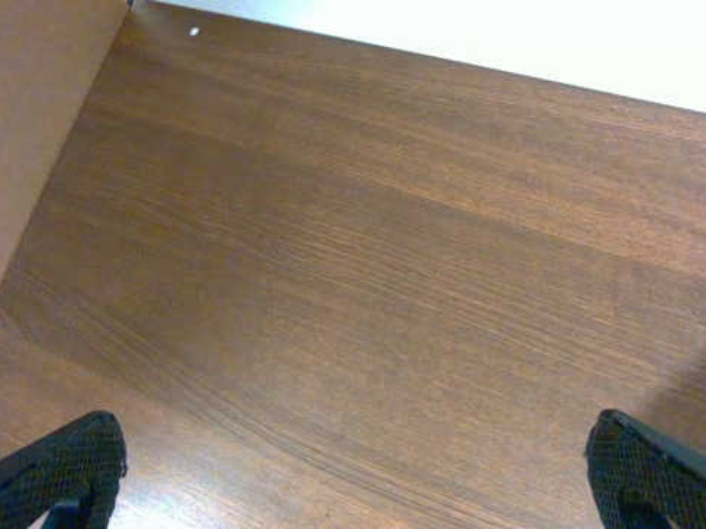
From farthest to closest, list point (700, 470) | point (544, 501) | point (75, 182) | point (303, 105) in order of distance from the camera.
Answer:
point (75, 182) > point (303, 105) > point (544, 501) > point (700, 470)

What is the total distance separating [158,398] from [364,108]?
14.24 inches

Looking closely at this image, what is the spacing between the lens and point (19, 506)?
0.07 metres

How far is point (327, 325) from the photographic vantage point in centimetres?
45.6

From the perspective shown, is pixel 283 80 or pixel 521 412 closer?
pixel 521 412

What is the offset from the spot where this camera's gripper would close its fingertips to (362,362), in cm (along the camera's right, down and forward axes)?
(0.8, 5.6, 34.5)

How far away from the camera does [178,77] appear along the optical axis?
557mm

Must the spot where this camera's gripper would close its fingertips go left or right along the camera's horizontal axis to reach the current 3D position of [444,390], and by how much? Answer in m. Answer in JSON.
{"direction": "right", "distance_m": 0.080}

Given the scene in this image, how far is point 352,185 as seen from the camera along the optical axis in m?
0.48

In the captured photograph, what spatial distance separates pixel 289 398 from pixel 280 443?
4.0 cm

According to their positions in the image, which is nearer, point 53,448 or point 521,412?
point 53,448

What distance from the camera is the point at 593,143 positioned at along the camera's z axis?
1.432ft

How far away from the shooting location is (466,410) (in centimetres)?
41.2

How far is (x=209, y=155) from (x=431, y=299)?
28.8 centimetres

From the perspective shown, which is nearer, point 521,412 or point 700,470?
point 700,470

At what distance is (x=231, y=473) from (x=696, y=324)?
1.405ft

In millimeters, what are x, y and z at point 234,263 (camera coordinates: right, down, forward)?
(-121, -1, 491)

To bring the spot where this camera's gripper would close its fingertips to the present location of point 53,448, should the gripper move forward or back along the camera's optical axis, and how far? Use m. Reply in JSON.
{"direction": "back", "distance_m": 0.019}

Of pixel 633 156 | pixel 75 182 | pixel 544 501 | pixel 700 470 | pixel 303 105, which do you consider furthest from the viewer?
pixel 75 182

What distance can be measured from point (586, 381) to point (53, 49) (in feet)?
2.10

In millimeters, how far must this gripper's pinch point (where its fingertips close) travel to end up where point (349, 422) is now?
354

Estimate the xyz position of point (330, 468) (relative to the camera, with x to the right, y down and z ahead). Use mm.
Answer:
(-20, 183, 427)

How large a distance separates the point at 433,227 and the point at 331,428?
209 millimetres

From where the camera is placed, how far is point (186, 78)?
0.55 metres

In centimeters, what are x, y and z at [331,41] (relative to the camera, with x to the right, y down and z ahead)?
(-2.3, -24.3, 52.1)

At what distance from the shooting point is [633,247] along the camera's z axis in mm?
410

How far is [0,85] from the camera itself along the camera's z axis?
492 mm
